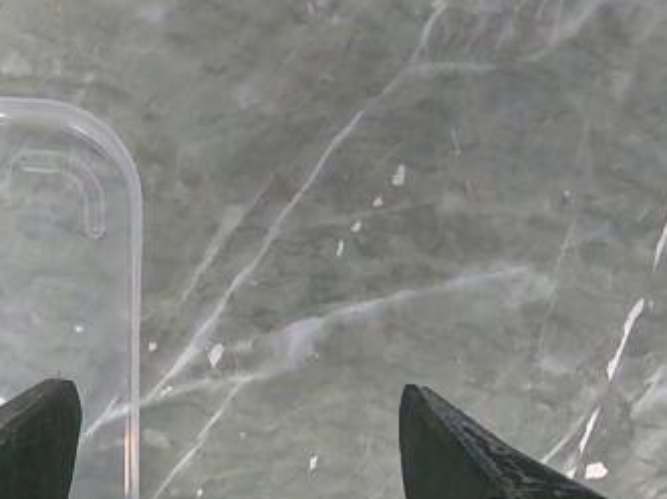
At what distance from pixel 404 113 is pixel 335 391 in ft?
0.305

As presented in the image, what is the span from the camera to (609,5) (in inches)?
11.09

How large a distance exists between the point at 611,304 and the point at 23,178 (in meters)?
0.202

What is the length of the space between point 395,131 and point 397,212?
0.085 ft

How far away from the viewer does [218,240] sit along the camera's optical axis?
245 millimetres

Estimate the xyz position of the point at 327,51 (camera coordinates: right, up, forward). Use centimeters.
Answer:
(-0.2, 6.2, 25.4)

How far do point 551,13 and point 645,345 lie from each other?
0.396ft

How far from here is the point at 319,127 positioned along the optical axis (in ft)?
0.832

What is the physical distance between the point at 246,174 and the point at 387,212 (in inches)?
1.89

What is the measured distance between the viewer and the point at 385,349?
0.859 ft

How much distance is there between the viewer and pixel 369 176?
259 mm

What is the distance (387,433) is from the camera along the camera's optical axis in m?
0.263

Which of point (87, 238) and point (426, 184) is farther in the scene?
point (426, 184)

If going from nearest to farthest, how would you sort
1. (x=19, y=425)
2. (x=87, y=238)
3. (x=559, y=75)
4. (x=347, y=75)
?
(x=19, y=425) → (x=87, y=238) → (x=347, y=75) → (x=559, y=75)

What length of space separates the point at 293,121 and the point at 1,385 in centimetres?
12.1

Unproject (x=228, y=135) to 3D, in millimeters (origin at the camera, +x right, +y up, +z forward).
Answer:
(-33, 35, 245)

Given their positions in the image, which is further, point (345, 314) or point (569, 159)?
point (569, 159)

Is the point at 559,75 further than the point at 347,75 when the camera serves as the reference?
Yes

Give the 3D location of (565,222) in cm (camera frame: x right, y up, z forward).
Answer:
(7.9, 0.9, 27.9)

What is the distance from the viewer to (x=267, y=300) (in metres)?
0.250

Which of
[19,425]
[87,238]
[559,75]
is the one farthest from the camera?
[559,75]

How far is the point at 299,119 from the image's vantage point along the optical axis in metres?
0.252

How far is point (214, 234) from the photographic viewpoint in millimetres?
245
